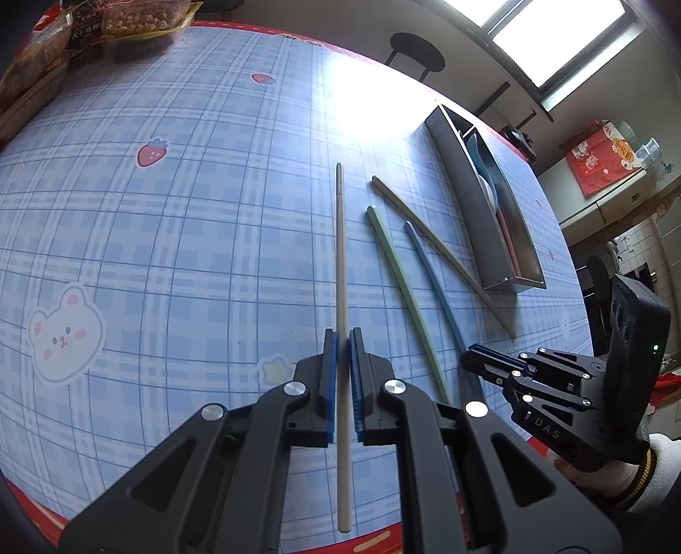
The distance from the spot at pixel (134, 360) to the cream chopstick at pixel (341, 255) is 5.1 inches.
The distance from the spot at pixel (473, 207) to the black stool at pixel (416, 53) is 38.1 inches.
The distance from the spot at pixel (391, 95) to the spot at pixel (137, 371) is 17.3 inches.
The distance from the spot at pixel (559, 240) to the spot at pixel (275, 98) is 26.0 inches.
